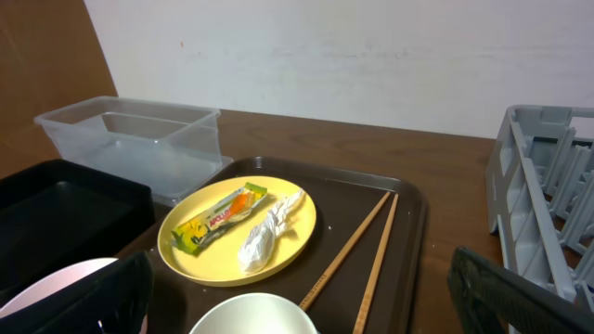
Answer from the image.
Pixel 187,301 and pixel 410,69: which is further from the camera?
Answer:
Pixel 410,69.
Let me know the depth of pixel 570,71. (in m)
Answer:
About 0.445 m.
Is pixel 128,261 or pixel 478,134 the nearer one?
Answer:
Pixel 128,261.
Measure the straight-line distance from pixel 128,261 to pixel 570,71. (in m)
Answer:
About 0.606 m.
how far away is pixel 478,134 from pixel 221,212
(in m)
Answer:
About 0.467 m.
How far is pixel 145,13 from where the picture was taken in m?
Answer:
About 0.765 m.
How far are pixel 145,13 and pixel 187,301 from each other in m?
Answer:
About 0.759 m.
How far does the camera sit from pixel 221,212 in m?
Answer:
About 0.390 m.
